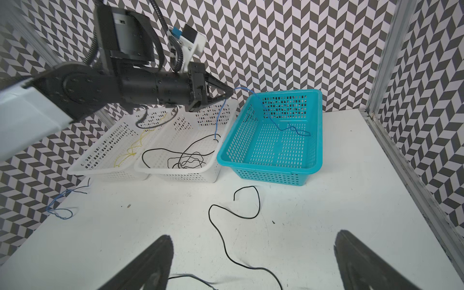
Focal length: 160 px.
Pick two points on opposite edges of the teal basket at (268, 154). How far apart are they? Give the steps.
Actual span: about 25.9 cm
Edges: (226, 137), (322, 137)
Apparent span = 322 - 226 = 96 px
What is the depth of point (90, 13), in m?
0.527
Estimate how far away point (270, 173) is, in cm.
41.2
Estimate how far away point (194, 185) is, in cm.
56.2
